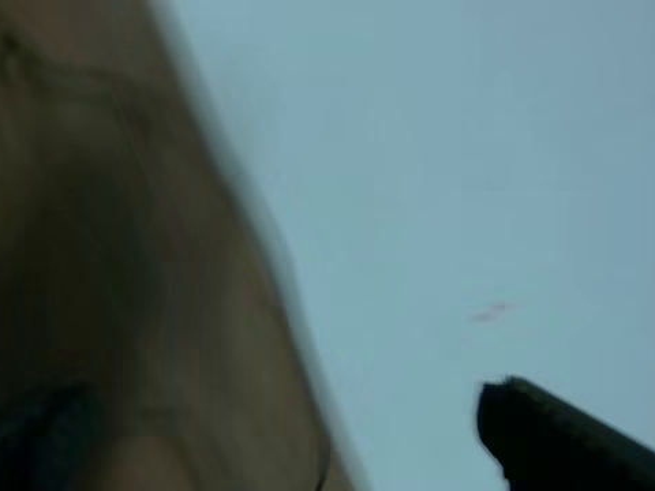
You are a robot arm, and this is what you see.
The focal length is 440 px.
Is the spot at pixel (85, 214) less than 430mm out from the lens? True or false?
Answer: true
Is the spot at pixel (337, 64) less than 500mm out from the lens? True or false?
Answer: true
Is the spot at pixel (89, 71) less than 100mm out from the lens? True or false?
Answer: false
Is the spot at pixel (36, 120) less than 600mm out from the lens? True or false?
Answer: true
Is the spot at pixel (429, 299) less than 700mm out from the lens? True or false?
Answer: true
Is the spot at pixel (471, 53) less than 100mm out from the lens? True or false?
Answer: false
